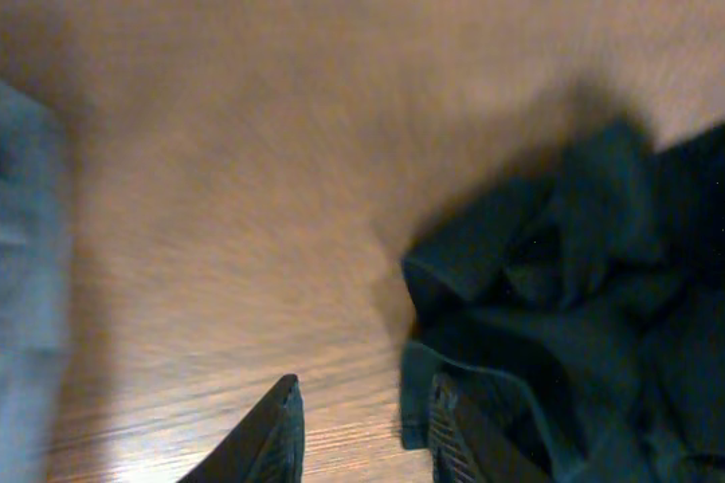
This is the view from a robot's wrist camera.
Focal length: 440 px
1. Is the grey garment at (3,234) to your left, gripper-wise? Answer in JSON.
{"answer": true}
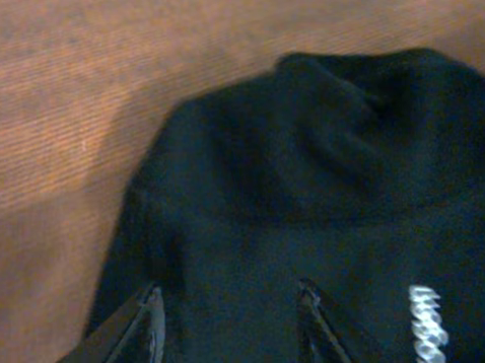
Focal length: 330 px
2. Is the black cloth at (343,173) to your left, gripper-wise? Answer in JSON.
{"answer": false}
